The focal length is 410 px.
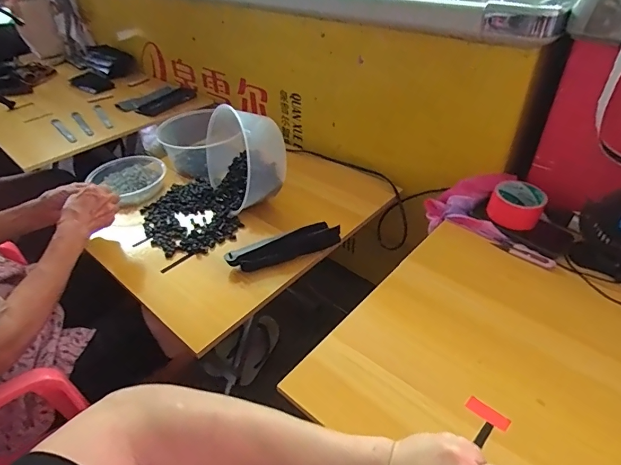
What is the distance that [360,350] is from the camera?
0.602m

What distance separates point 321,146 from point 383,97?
22.1 centimetres

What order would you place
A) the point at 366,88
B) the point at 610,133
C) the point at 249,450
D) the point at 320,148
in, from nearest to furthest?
the point at 249,450 < the point at 610,133 < the point at 366,88 < the point at 320,148

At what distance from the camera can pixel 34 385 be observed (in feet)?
2.042

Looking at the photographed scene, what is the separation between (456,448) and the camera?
294 millimetres

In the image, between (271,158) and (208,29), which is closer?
(271,158)

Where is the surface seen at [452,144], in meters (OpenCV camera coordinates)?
(0.339, -0.212, 1.008)

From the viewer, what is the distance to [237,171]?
99.5 centimetres

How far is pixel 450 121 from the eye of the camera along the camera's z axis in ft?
3.246

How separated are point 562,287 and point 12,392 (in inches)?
33.06

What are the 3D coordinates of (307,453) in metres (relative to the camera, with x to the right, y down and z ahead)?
(-0.003, 0.171, 0.320)

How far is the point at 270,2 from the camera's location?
1.063 meters

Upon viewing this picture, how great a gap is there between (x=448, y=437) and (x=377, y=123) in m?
0.876

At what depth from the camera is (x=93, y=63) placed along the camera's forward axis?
166.3 centimetres

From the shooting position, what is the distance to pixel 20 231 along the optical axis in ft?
2.728

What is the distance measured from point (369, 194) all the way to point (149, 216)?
0.504 meters

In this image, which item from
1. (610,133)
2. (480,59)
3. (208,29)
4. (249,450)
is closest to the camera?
(249,450)

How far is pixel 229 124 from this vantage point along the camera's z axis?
3.153 ft

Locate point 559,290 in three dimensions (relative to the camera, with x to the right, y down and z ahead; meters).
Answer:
(0.372, 0.087, 0.634)

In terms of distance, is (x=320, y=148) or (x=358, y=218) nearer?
(x=358, y=218)

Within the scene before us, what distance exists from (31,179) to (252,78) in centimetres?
80.6

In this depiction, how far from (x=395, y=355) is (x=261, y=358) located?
69.3 cm

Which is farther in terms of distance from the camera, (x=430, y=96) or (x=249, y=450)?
(x=430, y=96)
